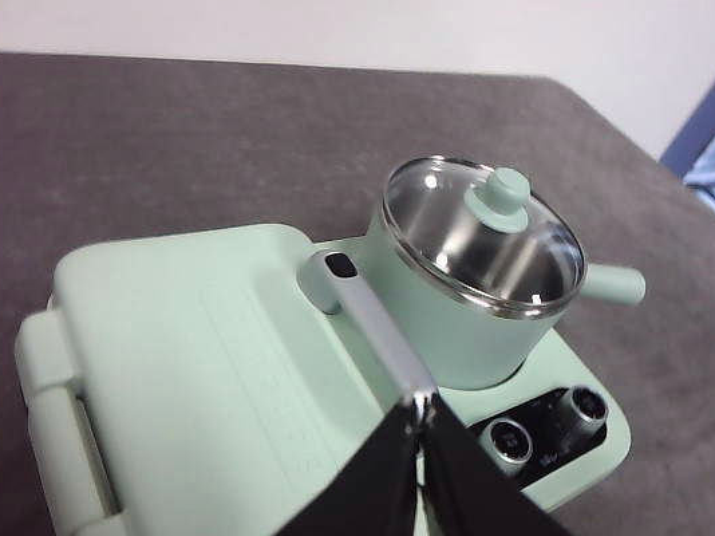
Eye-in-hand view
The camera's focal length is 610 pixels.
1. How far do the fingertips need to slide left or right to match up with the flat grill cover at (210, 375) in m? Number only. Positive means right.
-0.115
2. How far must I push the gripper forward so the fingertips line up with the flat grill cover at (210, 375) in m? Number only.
0.186
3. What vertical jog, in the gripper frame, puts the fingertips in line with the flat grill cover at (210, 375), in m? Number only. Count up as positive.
-0.100
